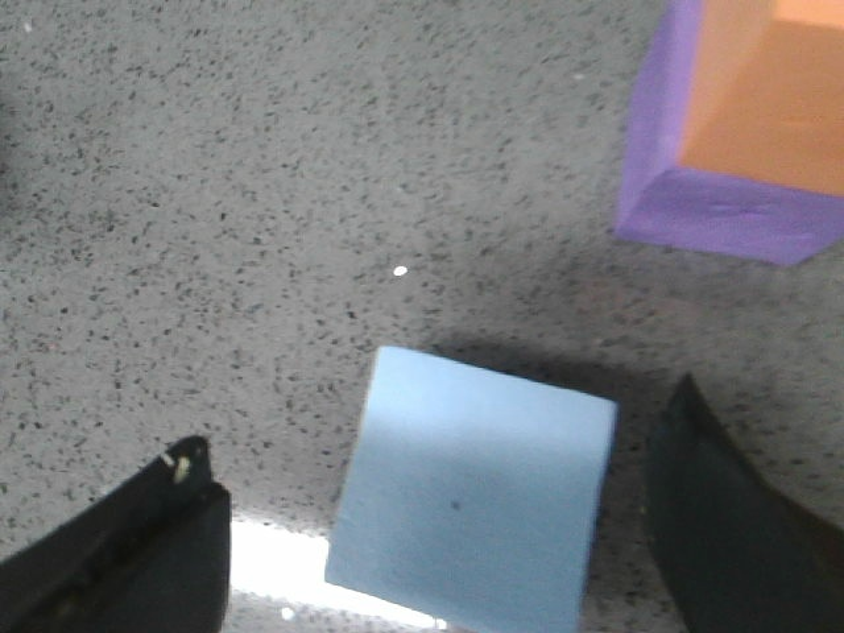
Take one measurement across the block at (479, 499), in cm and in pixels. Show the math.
True span ≈ 5.9 cm
Opposite edges: (348, 466), (594, 528)
Span in the image = √((594 − 348)² + (528 − 466)²) = 254 px
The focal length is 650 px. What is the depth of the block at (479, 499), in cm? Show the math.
Distance = focal length × true span ÷ span in the image = 650 × 5.9 ÷ 254 = 15.1 cm
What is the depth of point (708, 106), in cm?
14.5
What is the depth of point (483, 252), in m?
0.23
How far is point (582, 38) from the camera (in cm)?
24.4
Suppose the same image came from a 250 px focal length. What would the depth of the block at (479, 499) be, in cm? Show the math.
Distance = focal length × true span ÷ span in the image = 250 × 5.9 ÷ 254 = 5.8 cm
